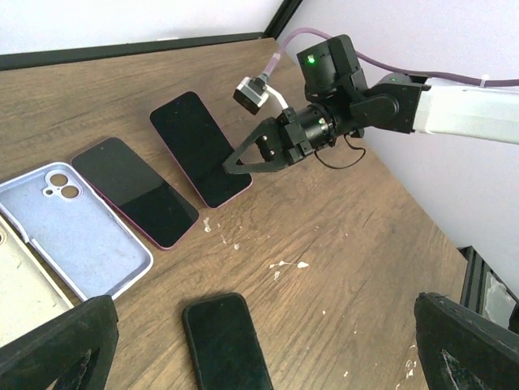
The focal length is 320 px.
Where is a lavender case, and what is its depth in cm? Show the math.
Position in the image: (67, 223)
Opposite edges: (22, 175), (126, 289)
Size in pixels = √((126 − 22)² + (289 − 175)²) = 154 px
Physical size ≈ 15.3 cm
Depth = focal length × physical size / size in pixels = 320 × 15.3 / 154 = 31.8 cm
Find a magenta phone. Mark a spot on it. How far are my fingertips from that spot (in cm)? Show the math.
Where the fingertips would meet: at (264, 313), depth ≈ 9.5 cm
Magenta phone: at (188, 129), depth ≈ 40.8 cm
Forward = object depth − fingertip depth = 40.8 − 9.5 = 31.3 cm
Right of the fingertips ≈ -9.6 cm
Down from the fingertips ≈ -12.2 cm
Distance = √(forward² + right² + down²) = √(31.3² + (-9.6)² + (-12.2)²) = 34.9 cm
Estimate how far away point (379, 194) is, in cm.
66.5
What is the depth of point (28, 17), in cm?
38.0
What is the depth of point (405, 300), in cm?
53.7
